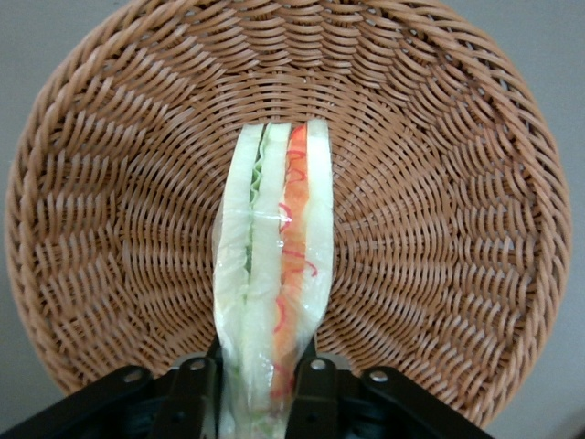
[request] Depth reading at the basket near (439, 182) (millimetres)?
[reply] 215 mm
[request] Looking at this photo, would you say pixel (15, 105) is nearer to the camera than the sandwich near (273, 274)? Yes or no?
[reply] No
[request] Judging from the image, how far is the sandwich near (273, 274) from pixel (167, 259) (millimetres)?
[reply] 118 mm
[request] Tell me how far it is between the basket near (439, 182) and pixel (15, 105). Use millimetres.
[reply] 269 mm
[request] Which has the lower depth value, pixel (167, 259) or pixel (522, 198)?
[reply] Pixel (522, 198)
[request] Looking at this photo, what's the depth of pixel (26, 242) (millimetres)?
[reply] 185 mm
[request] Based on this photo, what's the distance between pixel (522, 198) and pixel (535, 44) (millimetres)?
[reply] 106 mm
